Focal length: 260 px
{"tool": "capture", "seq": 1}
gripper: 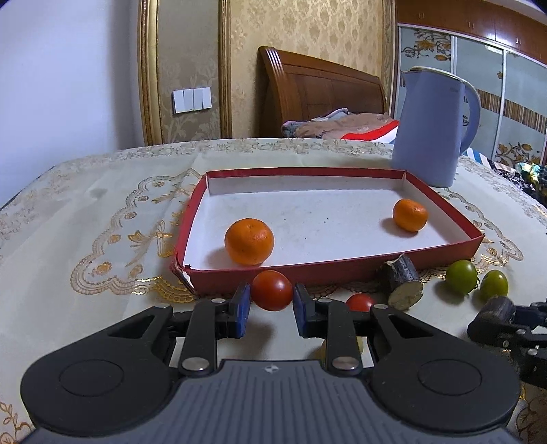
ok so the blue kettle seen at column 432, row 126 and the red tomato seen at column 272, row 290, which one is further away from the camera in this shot the blue kettle
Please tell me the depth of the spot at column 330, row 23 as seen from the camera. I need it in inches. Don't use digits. fifty-four inches
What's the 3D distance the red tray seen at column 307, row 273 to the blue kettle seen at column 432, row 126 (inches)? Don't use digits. sixteen inches
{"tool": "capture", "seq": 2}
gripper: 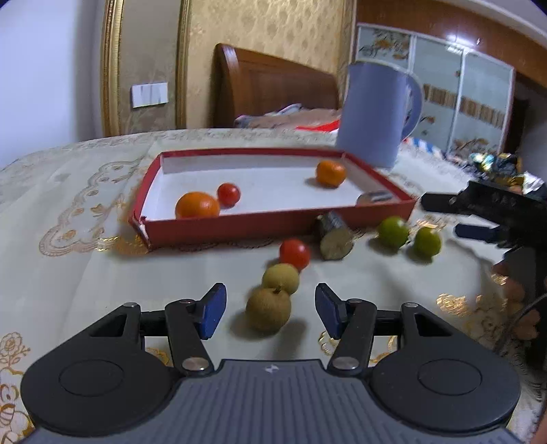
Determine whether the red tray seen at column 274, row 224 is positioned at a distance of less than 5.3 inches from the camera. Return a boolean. false
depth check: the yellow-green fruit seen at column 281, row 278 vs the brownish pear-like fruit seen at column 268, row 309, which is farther the yellow-green fruit
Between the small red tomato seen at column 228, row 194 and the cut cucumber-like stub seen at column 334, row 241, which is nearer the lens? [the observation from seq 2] the cut cucumber-like stub
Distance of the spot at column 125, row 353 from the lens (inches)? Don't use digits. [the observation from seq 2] two inches
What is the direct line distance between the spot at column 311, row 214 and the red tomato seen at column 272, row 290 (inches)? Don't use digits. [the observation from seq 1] seven inches
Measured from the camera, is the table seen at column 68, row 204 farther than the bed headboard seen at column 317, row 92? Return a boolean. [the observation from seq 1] false
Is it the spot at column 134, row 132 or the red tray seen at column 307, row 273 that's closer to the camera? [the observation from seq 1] the red tray seen at column 307, row 273
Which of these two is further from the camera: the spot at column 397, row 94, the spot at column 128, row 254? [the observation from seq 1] the spot at column 397, row 94
